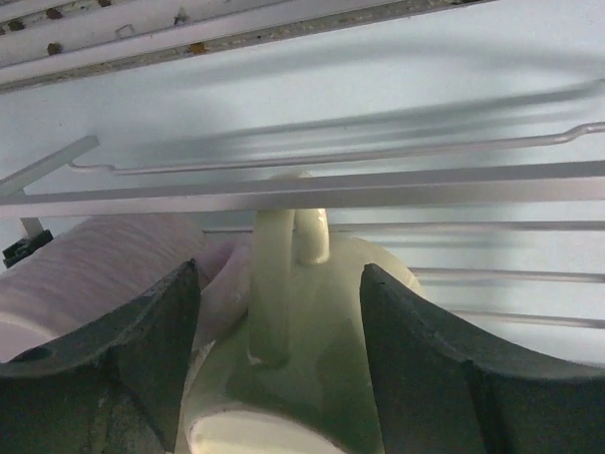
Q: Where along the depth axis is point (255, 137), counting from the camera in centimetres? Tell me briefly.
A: About 23.3cm.
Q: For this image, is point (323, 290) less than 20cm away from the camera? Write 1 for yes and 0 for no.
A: 1
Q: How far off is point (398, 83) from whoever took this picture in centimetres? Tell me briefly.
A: About 19.8cm from the camera.
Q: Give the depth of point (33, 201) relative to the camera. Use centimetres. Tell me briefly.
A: Somewhere near 17.6cm.
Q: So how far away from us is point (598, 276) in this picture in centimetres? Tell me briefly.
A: It's about 21.4cm away.
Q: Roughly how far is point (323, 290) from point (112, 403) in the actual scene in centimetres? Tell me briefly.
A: Best guess: 9.5cm.
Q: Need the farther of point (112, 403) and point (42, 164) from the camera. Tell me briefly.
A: Probably point (42, 164).
